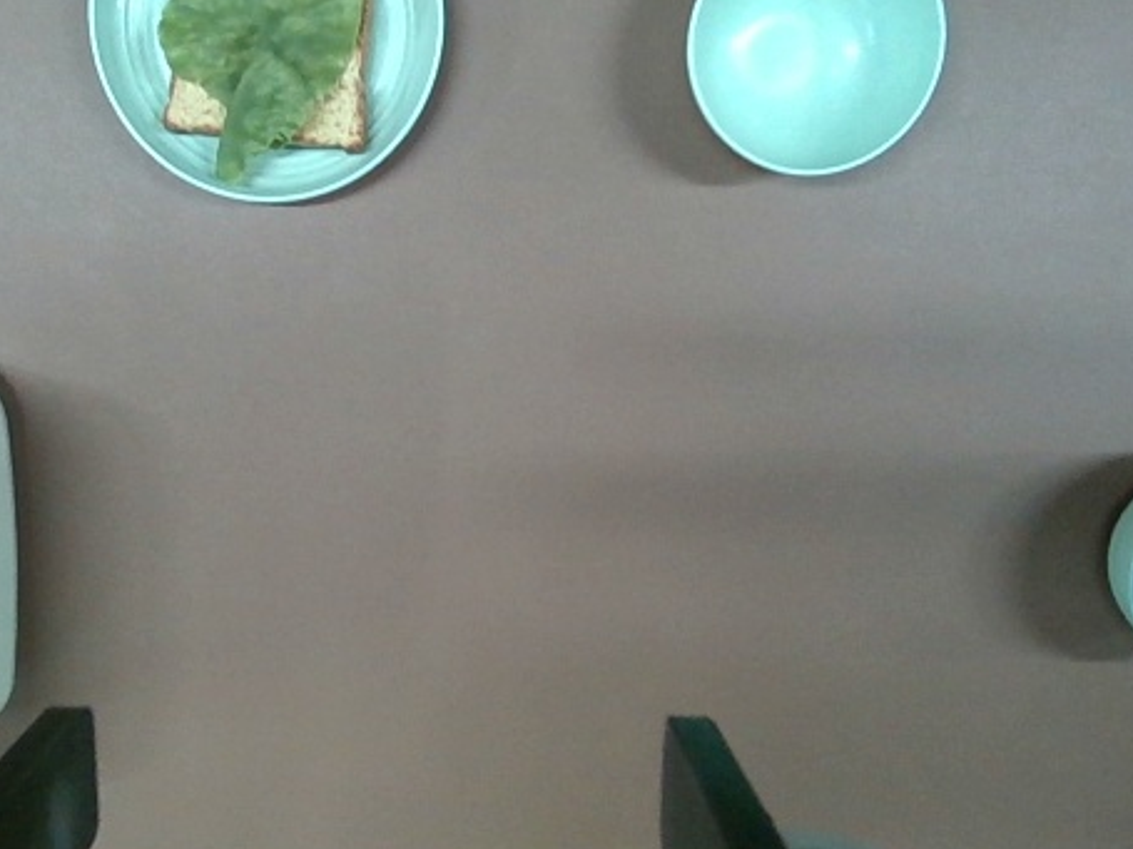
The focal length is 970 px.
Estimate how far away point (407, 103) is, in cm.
55.0
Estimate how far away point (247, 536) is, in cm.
61.8
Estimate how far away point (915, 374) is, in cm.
58.7
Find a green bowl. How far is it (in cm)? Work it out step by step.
Pixel: (818, 31)
Edge pixels: (688, 42), (944, 42)
Size in the image = 944 - 688 = 256 px
Real size: about 13.2 cm
Depth = focal length * real size / size in the image = 970 * 13.2 / 256 = 50.0 cm
